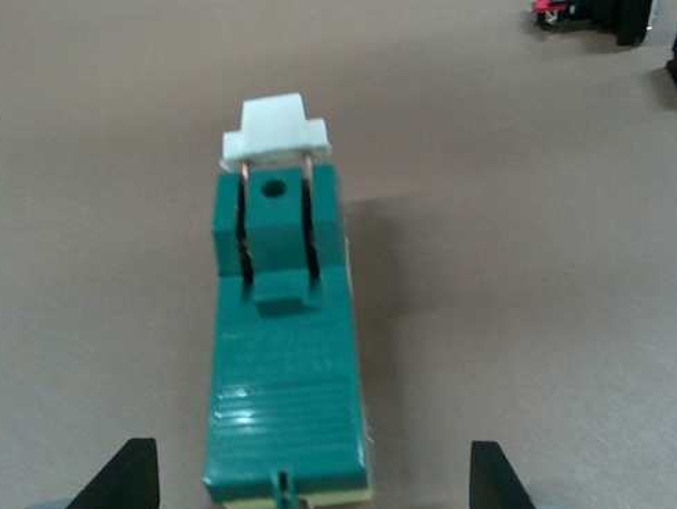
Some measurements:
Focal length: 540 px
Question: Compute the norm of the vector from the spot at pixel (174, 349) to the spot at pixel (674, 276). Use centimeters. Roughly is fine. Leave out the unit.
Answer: 19

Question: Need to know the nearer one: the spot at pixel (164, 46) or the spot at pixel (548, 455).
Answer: spot at pixel (548, 455)

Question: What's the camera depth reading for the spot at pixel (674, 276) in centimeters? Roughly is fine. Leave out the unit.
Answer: 20

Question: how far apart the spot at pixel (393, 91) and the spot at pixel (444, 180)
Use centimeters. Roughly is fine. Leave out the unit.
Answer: 7

